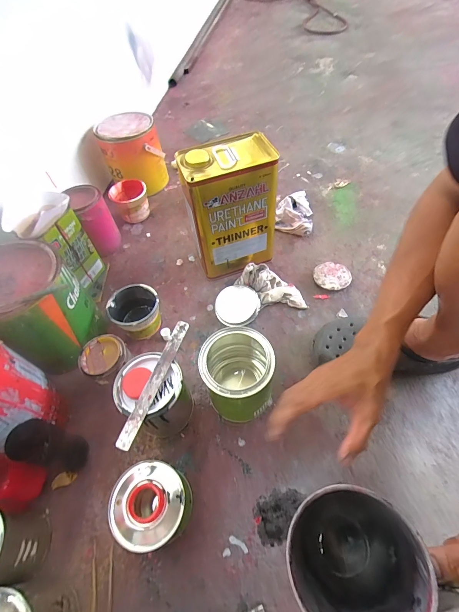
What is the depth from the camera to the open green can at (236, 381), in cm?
49.3
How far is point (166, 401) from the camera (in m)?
0.446
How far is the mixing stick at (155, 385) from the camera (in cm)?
45.2
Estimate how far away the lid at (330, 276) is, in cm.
66.6
